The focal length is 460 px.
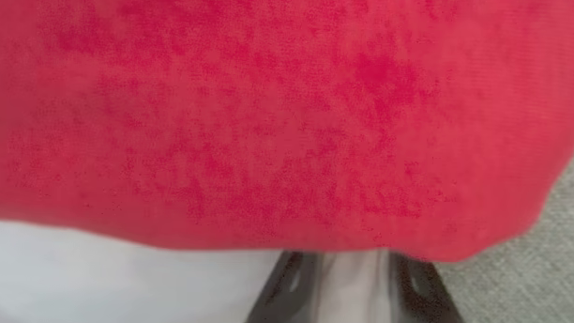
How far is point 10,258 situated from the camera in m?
0.095

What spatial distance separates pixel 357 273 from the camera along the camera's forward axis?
0.292 feet

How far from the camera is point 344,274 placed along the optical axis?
8.9 cm

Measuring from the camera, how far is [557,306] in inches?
3.43

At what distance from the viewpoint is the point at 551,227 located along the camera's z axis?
0.285 feet

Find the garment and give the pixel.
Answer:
(205, 45)

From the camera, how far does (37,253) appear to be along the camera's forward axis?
0.311 feet

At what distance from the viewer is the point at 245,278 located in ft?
0.297
